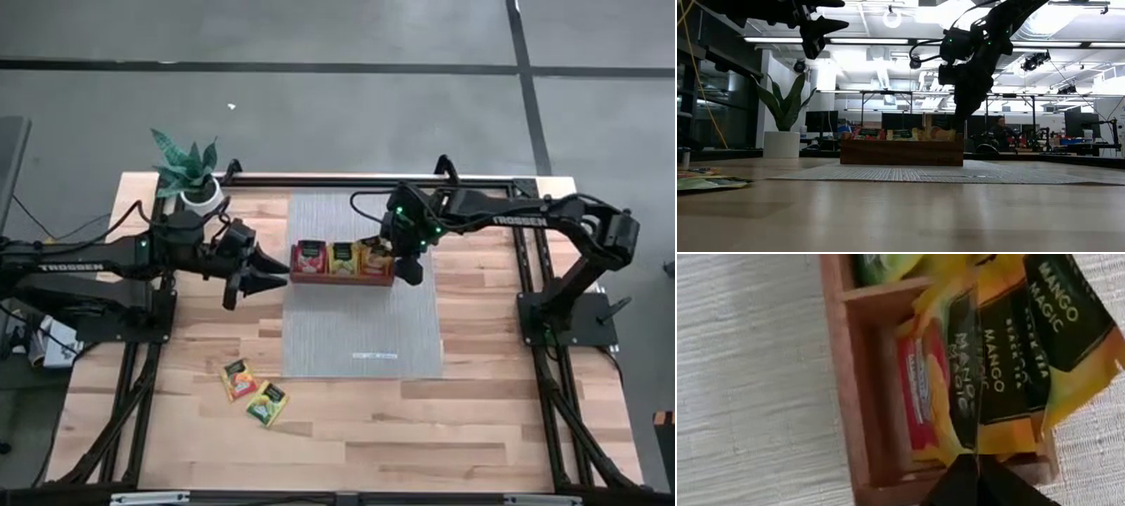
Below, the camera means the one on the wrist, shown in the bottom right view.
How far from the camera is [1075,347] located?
0.10 meters

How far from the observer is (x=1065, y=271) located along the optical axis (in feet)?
0.35

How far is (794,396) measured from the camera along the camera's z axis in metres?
0.20

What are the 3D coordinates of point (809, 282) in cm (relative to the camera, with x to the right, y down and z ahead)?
(-4.8, -5.2, 21.1)

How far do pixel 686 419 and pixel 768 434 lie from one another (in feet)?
0.15

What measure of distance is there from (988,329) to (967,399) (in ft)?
0.08

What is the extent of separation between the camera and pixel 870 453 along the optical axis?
0.471 feet

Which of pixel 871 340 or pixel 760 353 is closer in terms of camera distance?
pixel 871 340

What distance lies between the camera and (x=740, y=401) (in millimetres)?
208

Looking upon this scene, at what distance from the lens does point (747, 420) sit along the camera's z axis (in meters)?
0.20

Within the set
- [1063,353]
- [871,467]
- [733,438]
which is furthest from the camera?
[733,438]

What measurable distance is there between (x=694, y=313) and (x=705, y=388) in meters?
0.04

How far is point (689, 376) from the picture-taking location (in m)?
0.21

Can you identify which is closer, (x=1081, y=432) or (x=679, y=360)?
(x=1081, y=432)

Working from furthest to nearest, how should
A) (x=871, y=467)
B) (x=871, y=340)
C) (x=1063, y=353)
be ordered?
(x=871, y=340)
(x=871, y=467)
(x=1063, y=353)

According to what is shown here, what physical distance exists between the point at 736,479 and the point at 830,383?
0.230ft

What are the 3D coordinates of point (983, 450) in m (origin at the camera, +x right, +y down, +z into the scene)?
(0.028, 0.024, 0.122)

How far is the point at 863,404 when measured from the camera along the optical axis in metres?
0.15

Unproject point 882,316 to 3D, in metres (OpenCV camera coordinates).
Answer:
(-0.007, -0.027, 0.163)

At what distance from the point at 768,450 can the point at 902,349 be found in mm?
97

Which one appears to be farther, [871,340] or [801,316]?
[801,316]

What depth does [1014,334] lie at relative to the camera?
0.12m

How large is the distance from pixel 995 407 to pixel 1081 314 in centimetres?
4.0
